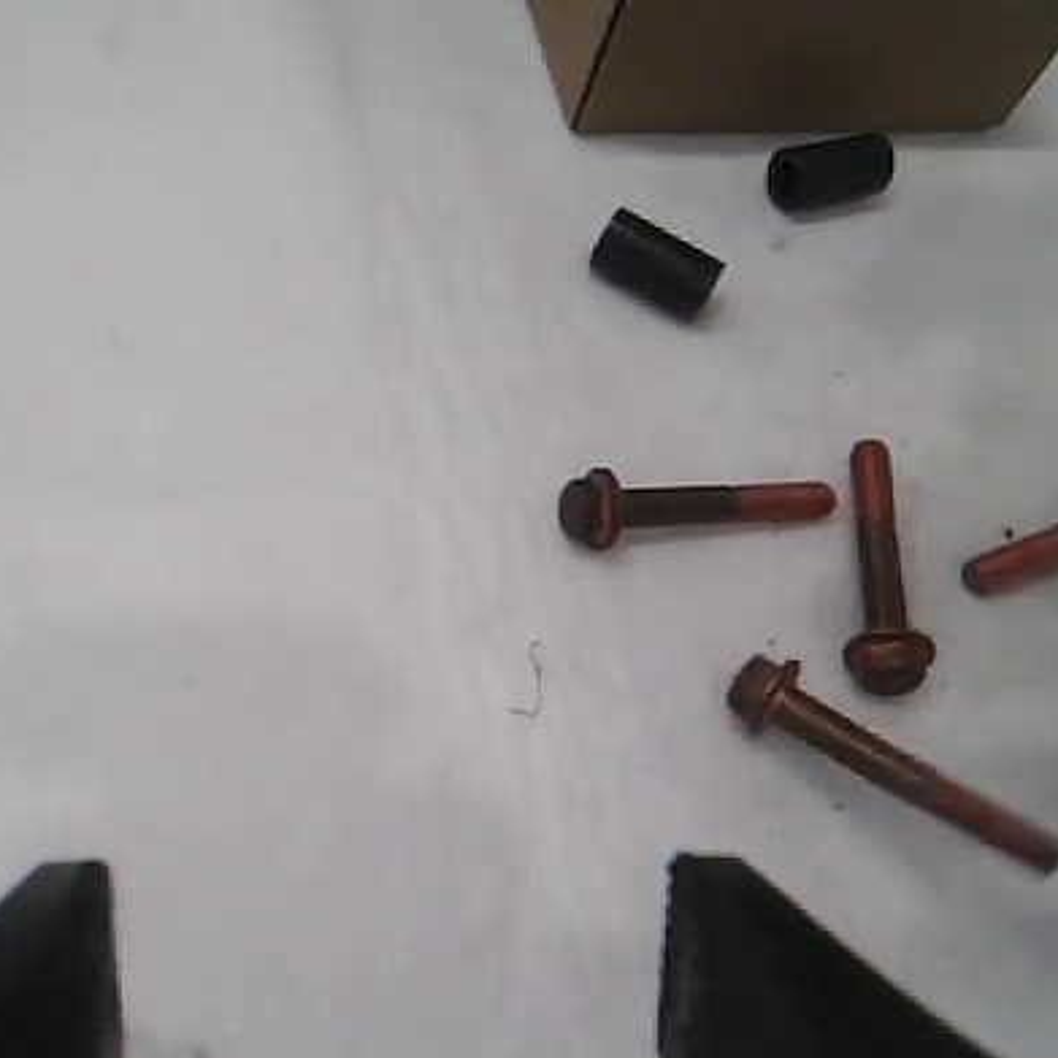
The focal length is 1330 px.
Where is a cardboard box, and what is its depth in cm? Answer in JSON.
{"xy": [639, 66], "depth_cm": 38.1}
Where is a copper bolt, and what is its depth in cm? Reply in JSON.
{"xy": [888, 661], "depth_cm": 31.3}
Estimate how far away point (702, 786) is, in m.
0.304
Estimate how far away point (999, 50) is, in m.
0.401
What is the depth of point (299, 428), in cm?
33.5
